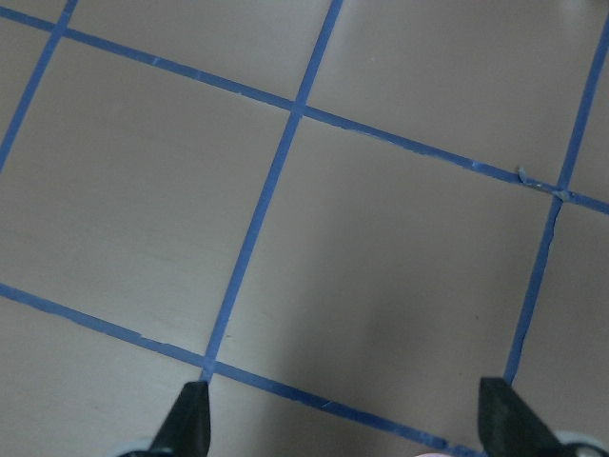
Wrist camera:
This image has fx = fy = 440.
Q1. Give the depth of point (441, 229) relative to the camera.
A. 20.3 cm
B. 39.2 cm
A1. B. 39.2 cm

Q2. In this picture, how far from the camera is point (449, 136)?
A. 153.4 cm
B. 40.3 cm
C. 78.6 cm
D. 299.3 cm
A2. B. 40.3 cm

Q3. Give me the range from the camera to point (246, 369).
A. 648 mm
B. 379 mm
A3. B. 379 mm

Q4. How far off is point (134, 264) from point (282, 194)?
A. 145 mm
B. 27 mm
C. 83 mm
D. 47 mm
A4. A. 145 mm

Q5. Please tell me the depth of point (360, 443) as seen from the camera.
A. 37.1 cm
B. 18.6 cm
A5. A. 37.1 cm

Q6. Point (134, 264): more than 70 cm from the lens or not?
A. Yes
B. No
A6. B. No

